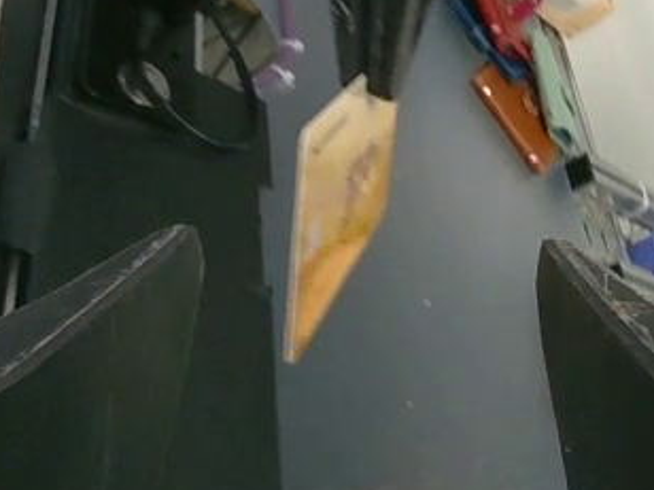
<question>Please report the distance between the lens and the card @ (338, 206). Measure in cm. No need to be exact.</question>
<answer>Approx. 18 centimeters</answer>
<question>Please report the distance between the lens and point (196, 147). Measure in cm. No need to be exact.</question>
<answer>Approx. 47 centimeters</answer>
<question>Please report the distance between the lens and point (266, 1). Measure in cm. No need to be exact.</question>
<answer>Approx. 58 centimeters</answer>
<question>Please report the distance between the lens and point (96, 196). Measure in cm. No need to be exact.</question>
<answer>Approx. 42 centimeters</answer>
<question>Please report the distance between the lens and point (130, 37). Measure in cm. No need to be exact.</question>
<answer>Approx. 46 centimeters</answer>
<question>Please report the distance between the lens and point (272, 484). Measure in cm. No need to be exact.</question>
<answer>Approx. 42 centimeters</answer>
